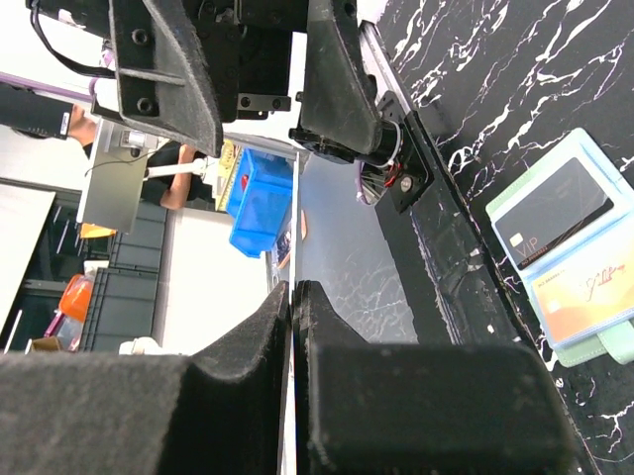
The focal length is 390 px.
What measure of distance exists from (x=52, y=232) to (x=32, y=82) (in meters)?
2.48

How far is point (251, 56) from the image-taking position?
222 mm

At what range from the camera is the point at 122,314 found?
7.126ft

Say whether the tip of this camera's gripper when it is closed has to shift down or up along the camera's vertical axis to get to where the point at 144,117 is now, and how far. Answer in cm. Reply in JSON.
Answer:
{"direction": "up", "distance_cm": 7.6}

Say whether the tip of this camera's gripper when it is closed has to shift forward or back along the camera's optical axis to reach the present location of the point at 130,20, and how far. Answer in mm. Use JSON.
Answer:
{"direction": "forward", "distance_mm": 21}

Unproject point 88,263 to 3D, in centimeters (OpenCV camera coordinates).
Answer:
(-137.8, 13.5, 232.6)

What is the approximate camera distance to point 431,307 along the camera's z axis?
43.0 centimetres

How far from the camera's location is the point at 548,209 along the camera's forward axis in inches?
12.25

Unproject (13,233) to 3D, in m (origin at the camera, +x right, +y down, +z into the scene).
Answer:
(-2.050, -0.055, 2.595)

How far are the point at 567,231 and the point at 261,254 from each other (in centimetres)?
78.0

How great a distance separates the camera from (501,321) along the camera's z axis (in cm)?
35.0

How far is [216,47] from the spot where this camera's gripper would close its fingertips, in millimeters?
136

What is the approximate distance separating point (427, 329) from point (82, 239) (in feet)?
9.60

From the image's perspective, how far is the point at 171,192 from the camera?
1.66m

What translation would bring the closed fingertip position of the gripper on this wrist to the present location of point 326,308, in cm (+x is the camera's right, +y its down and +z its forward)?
(1.1, 0.2, -4.0)

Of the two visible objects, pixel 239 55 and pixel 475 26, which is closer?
pixel 239 55

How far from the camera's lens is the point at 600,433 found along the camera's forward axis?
10.25 inches

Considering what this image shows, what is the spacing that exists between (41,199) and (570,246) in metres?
3.32

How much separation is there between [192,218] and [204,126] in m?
2.77

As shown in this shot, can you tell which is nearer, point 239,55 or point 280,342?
point 280,342

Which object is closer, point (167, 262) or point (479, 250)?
point (479, 250)

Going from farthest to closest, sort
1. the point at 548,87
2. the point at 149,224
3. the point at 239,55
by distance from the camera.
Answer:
1. the point at 149,224
2. the point at 548,87
3. the point at 239,55

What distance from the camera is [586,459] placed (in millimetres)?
29

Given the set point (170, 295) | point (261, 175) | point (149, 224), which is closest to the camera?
point (261, 175)

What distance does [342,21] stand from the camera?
0.632 feet

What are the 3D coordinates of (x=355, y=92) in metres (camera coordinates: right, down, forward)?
(0.018, -0.070, 0.183)

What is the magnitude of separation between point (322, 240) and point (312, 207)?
100 mm
